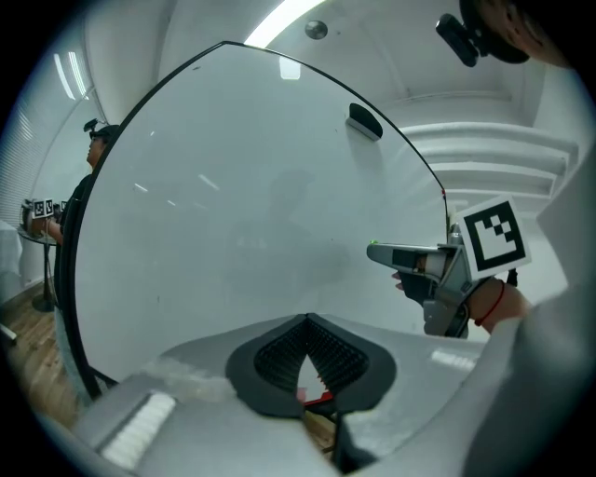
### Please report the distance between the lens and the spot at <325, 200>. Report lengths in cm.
24.4 cm

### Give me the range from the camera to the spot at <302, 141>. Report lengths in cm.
23.3 cm

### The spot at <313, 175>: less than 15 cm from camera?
Nope

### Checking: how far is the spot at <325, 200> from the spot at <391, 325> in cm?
37.3 cm

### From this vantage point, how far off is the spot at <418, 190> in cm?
41.1 cm

